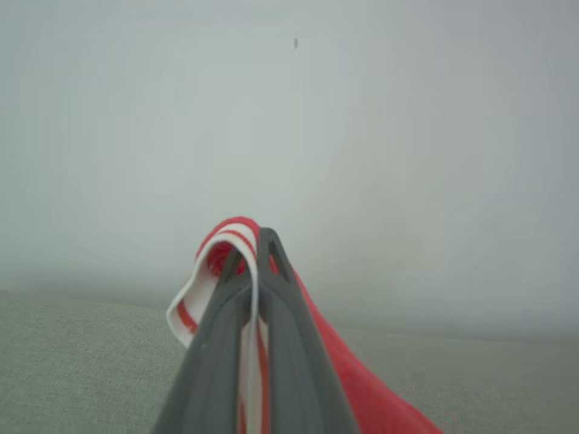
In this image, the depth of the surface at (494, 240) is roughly 40.2 cm.
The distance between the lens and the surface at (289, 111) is 32.2 cm.
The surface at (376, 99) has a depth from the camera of 32.1 cm.
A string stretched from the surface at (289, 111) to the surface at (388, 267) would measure 25.4 cm.
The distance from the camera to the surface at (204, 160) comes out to 34.4 cm.
